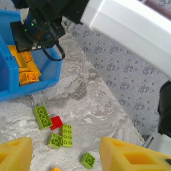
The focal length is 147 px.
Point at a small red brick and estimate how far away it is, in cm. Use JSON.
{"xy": [56, 121], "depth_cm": 42.3}
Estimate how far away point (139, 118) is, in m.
0.697
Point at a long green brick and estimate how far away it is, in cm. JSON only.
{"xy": [42, 116], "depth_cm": 42.0}
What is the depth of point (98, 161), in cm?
45.2
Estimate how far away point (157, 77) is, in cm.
60.2
